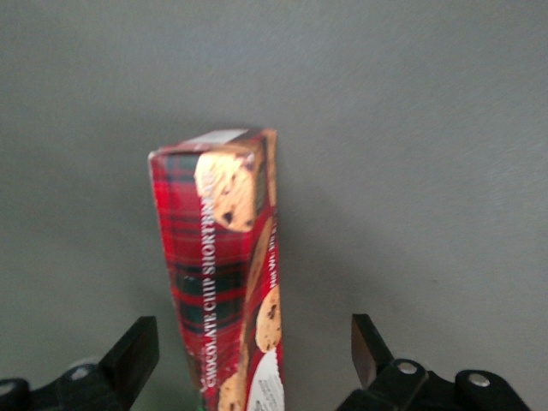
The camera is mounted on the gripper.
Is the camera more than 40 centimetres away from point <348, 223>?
No.

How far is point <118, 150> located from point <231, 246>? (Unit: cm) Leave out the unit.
12.1

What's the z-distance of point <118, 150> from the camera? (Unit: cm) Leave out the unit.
20.5

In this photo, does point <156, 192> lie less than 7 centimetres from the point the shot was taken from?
No.

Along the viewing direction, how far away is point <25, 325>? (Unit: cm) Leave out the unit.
24.3

